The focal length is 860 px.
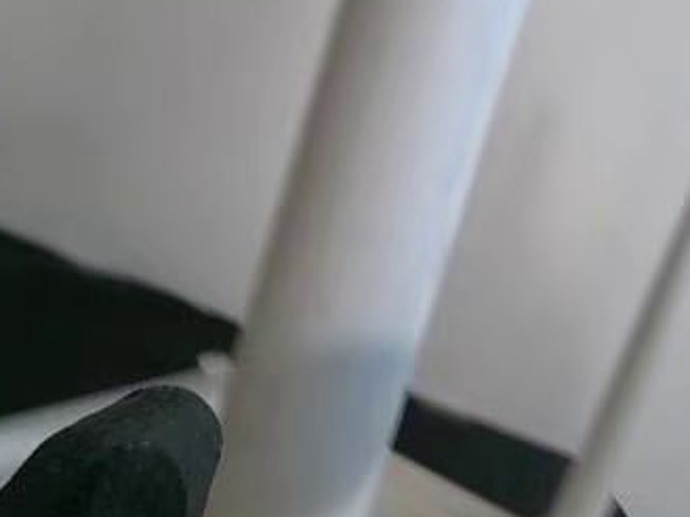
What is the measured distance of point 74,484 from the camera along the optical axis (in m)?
0.073

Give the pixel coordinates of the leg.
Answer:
(354,286)

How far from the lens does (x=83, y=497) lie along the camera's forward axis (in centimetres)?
7.2

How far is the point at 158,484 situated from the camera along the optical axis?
82 mm

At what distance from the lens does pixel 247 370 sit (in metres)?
0.139
